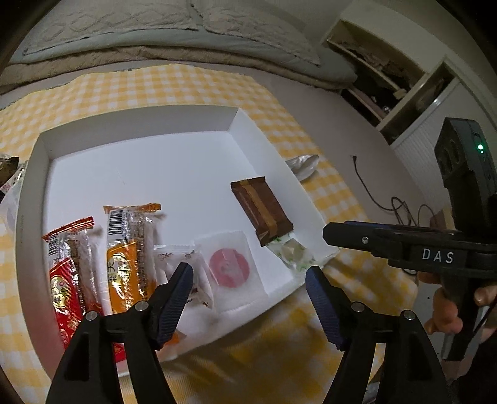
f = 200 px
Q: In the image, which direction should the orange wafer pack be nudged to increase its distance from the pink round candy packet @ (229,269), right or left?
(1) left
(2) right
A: 1
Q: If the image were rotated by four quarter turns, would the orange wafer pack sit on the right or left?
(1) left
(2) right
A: 1
